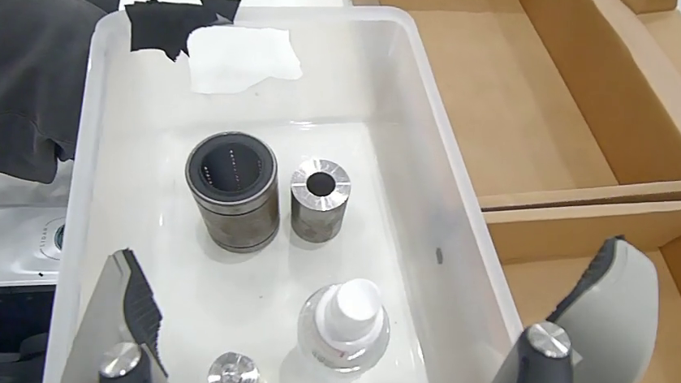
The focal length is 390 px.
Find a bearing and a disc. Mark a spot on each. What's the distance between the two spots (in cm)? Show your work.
Bearing: at (234, 204), depth: about 21.5 cm
Disc: at (234, 380), depth: about 19.6 cm
Difference across the image: about 9.0 cm
Depth difference = 21.5 - 19.6 = 1.9 cm
Total distance = sqrt(difference across the image^2 + depth difference^2) = sqrt(9.0^2 + 1.9^2) = 9.2 cm
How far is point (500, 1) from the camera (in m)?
0.442
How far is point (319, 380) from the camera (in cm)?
24.6
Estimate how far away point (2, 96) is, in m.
0.403
